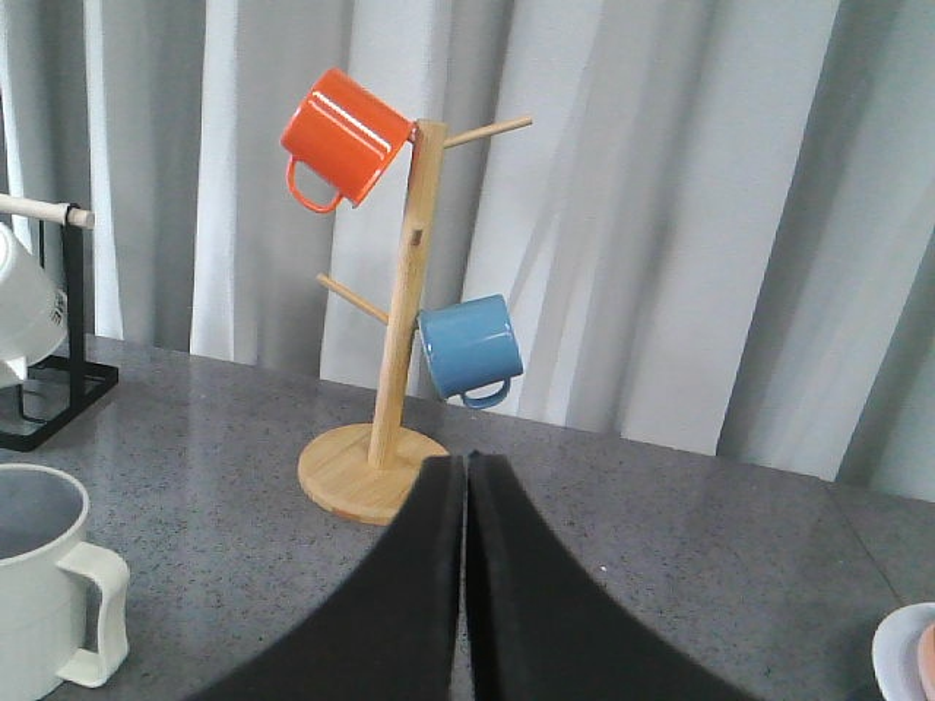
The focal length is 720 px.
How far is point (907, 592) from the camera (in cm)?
57.7
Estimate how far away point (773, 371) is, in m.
0.709
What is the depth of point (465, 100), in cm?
64.8
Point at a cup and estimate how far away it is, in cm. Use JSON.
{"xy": [469, 342], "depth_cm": 53.4}
